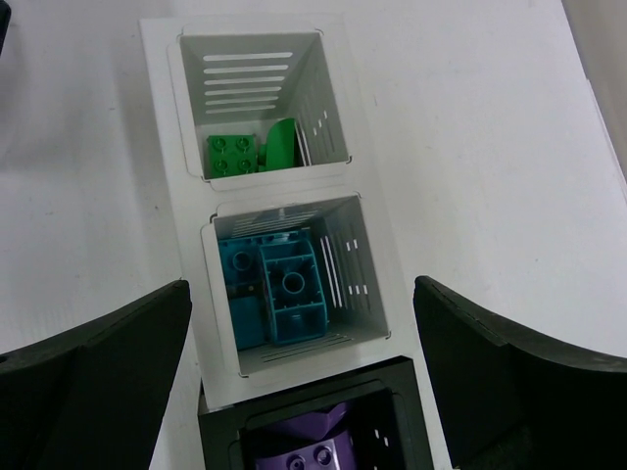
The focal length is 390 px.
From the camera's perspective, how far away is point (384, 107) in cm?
36.2

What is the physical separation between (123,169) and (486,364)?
29.0 cm

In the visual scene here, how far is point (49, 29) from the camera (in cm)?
29.5

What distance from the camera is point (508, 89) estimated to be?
406 millimetres

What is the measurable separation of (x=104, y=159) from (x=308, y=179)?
0.188m

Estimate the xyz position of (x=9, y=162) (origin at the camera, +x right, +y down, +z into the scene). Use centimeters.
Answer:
(-22.0, -5.4, 27.5)

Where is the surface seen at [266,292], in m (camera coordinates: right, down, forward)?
(-0.028, 0.032, 0.224)

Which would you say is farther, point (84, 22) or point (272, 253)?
point (84, 22)

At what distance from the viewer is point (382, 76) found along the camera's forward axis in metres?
0.367

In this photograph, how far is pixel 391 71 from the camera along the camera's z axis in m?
0.370

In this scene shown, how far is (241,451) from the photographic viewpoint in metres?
0.167

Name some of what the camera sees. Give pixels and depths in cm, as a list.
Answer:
- white container [171,117]: 18.1 cm
- black container [220,430]: 16.7 cm

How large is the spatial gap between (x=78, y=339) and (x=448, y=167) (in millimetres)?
348

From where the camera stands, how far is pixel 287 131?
0.271m

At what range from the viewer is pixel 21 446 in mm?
65

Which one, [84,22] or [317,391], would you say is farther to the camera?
[84,22]

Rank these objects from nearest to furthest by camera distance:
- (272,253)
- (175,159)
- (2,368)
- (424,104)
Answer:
(2,368) < (175,159) < (272,253) < (424,104)

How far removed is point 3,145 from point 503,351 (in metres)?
0.340
